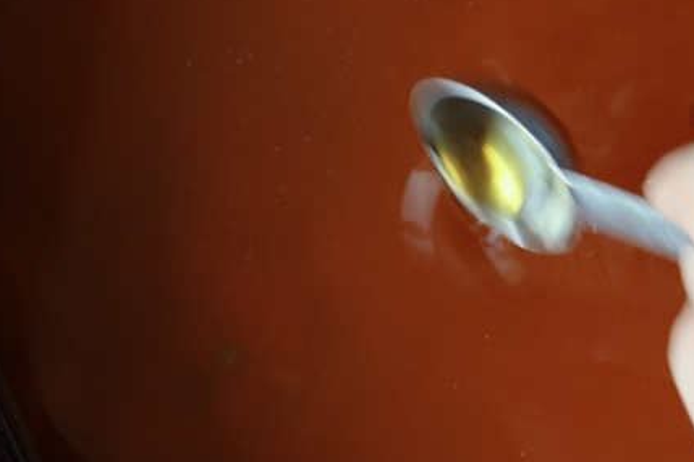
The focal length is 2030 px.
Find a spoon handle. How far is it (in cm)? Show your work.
Location: (623, 217)
Edge pixels: (562, 176), (691, 246)
Apparent span = sqrt((691 - 562)**2 + (246 - 176)**2) = 147 px
Physical span ~ 3.9 cm
Distance = focal length * physical span / apparent span = 2030 * 3.9 / 147 = 53.9 cm
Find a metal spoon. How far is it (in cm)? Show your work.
Location: (528, 175)
Edge pixels: (411, 102), (677, 257)
Apparent span = sqrt((677 - 411)**2 + (257 - 102)**2) = 308 px
Physical span ~ 8.8 cm
Distance = focal length * physical span / apparent span = 2030 * 8.8 / 308 = 58.0 cm
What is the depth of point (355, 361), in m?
0.607
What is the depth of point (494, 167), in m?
0.584
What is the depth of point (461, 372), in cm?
60.7
